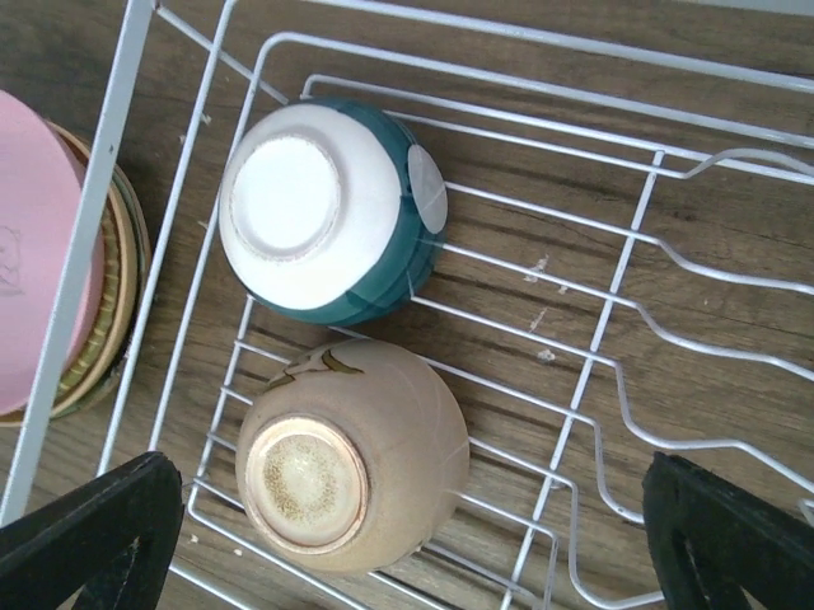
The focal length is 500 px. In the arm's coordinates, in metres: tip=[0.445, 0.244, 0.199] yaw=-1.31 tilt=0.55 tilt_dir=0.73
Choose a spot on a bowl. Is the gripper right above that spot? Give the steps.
Bowl: pixel (332, 216)
Going straight down, the gripper lands at: (498, 389)
Gap right in the image ≈ -0.060 m
Gap up in the image ≈ 0.077 m
Image right, in the arm's axes = (cos(yaw), sin(yaw)) = (cos(-1.31), sin(-1.31)) = (0.258, -0.966)
Image up, in the arm's axes = (-sin(yaw), cos(yaw)) = (0.966, 0.258)
Move = gap right × image right + gap up × image up = -0.060 × (0.258, -0.966) + 0.077 × (0.966, 0.258) = (0.059, 0.078) m
Goal = tip + move = (0.445, 0.244) + (0.059, 0.078) = (0.504, 0.322) m
Length of the move = √(0.059² + 0.078²) = 0.098 m
Lined up (within 0.02 m)? 0.098 ≥ 0.02, so no
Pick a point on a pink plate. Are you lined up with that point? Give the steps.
Pink plate: pixel (41, 174)
Going straight down, the gripper lands at: (498, 389)
Gap right in the image ≈ -0.269 m
Gap up in the image ≈ 0.125 m
Image right, in the arm's axes = (cos(yaw), sin(yaw)) = (cos(-1.31), sin(-1.31)) = (0.258, -0.966)
Image up, in the arm's axes = (-sin(yaw), cos(yaw)) = (0.966, 0.258)
Move = gap right × image right + gap up × image up = -0.269 × (0.258, -0.966) + 0.125 × (0.966, 0.258) = (0.051, 0.292) m
Goal = tip + move = (0.445, 0.244) + (0.051, 0.292) = (0.496, 0.536) m
Length of the move = √(0.051² + 0.292²) = 0.296 m
Lined up (within 0.02 m)? 0.296 ≥ 0.02, so no
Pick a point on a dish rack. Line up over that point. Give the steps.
Dish rack: pixel (645, 158)
Going straight down, the gripper lands at: (498, 389)
Gap right in the image ≈ 0.074 m
Gap up in the image ≈ 0.117 m
Image right, in the arm's axes = (cos(yaw), sin(yaw)) = (cos(-1.31), sin(-1.31)) = (0.258, -0.966)
Image up, in the arm's axes = (-sin(yaw), cos(yaw)) = (0.966, 0.258)
Move = gap right × image right + gap up × image up = 0.074 × (0.258, -0.966) + 0.117 × (0.966, 0.258) = (0.132, -0.041) m
Goal = tip + move = (0.445, 0.244) + (0.132, -0.041) = (0.577, 0.203) m
Length of the move = √(0.132² + (-0.041)²) = 0.138 m
Lined up already (within 0.02 m)? 0.138 ≥ 0.02, so no
